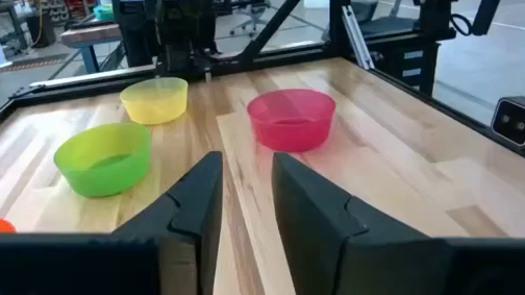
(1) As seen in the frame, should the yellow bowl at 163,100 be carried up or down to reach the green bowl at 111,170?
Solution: down
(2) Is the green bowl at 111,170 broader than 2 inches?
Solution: yep
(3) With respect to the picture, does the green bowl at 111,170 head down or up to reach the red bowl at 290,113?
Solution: up
